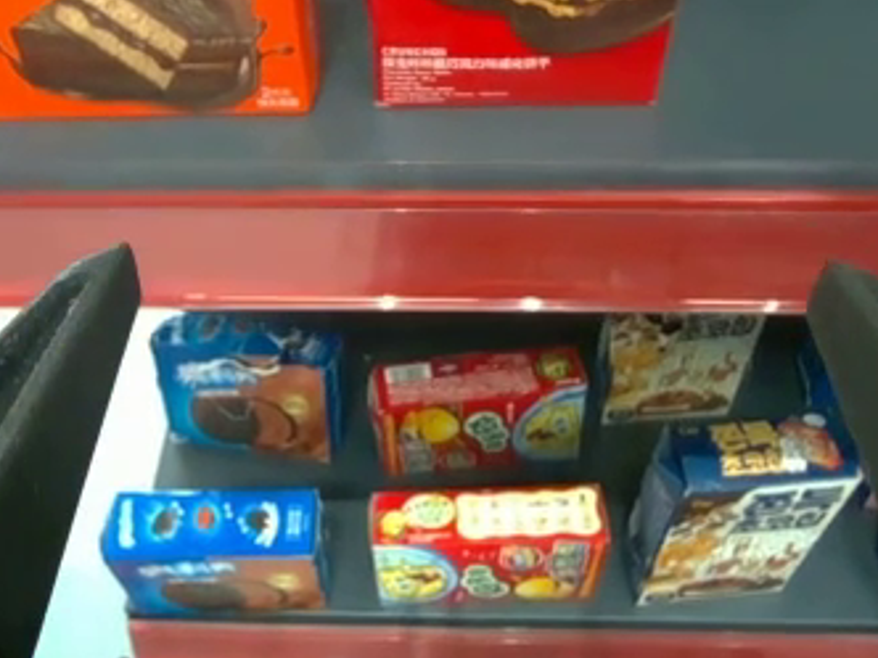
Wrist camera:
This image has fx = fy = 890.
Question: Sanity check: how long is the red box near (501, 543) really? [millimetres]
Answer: 140mm

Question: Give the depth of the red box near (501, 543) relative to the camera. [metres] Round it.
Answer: 0.53m

